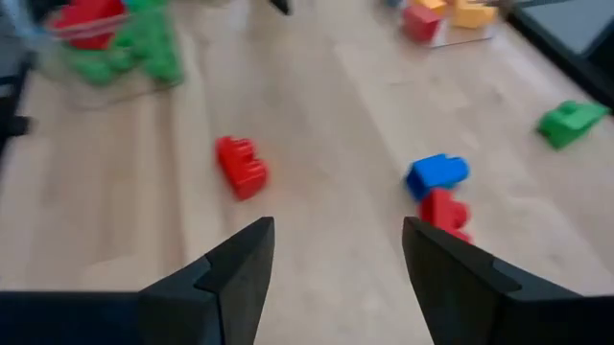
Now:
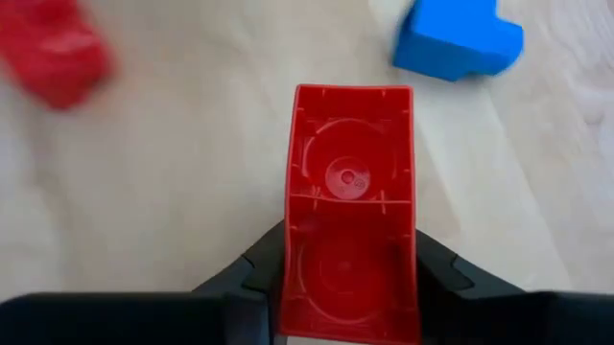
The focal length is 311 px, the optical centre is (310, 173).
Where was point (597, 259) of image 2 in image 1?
hidden
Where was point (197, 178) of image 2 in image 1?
[308, 236]
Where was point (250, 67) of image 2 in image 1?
[334, 183]
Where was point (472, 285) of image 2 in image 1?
on the gripper
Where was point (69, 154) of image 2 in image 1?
[244, 222]
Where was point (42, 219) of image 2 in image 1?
hidden
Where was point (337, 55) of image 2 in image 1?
[376, 178]
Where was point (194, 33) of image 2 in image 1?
[305, 167]
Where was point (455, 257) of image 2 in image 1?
on the gripper
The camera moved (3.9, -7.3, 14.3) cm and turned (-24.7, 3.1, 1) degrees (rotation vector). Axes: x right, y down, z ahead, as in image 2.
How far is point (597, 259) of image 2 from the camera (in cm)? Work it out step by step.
In image 1: hidden, so can't triangulate
Depth ≈ 16.4 cm
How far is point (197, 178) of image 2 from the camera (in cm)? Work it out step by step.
In image 1: (308, 236)
Lens distortion: small
With the camera's turn undone = (308, 236) rotated by (24.7, -3.1, -1) degrees = (291, 100)
Disparity in x = 291 − 197 = 94 px
Pixels from centre = 291 − 310 = -19 px
Depth = (focal length × move right − pixels from centre × move ahead) / disparity = (311 × 3.9 − (-19) × 14.3) / 94 = (1212.9 − (-271.7)) / 94 = 1484.6 / 94 = 15.8 cm
